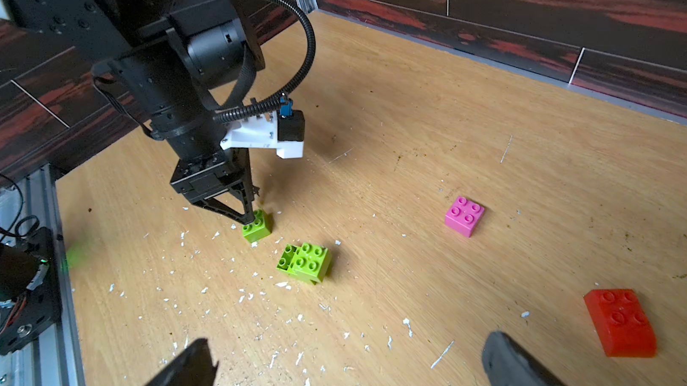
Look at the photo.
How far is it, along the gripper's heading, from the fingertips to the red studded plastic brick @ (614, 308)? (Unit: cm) approximately 11.4 cm
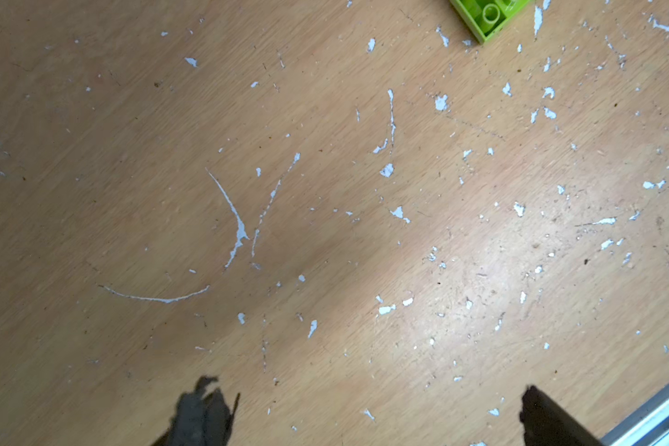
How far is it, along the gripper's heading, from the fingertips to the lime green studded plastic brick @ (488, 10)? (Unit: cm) approximately 13.4 cm
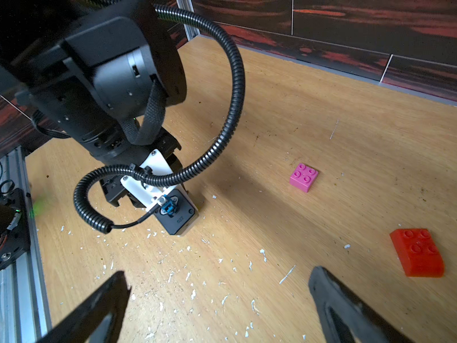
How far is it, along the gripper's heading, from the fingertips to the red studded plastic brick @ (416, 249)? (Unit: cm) approximately 9.9 cm
